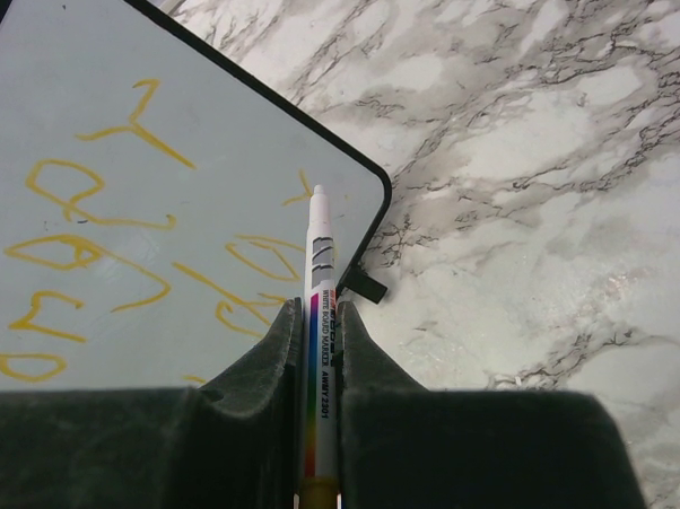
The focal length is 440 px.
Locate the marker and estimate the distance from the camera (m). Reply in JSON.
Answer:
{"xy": [319, 256], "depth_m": 0.154}

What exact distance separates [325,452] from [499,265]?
195mm

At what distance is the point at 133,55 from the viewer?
0.616ft

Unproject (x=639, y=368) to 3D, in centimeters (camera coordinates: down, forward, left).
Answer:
(5.7, 21.5, -14.9)

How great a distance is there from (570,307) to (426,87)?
17.8 cm

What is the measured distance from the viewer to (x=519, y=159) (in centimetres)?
26.9

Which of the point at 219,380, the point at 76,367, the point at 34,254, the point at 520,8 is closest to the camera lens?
the point at 219,380

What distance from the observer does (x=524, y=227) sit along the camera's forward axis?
0.26 m

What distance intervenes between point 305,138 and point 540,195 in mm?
141

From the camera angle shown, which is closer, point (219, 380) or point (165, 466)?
point (165, 466)

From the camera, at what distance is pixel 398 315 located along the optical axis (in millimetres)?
283

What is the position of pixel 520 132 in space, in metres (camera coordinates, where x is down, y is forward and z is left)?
(-0.076, 0.273, -0.112)

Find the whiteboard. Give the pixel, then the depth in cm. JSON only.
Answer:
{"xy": [207, 88], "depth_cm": 20.6}

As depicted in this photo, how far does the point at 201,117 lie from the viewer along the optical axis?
0.21 m

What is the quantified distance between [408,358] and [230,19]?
37.6cm

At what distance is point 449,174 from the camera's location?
0.29 meters

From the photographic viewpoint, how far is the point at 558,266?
244 mm

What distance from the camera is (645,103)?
242 mm

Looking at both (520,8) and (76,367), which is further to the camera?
(520,8)
